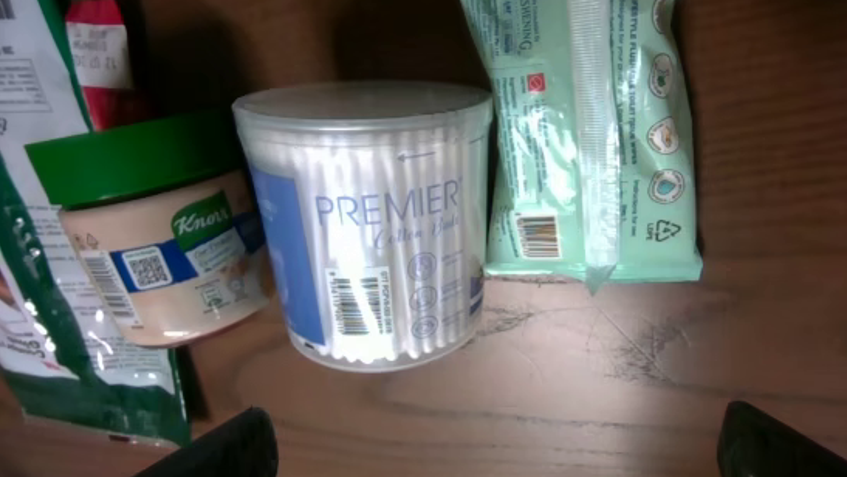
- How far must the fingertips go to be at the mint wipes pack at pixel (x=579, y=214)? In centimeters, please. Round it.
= 10
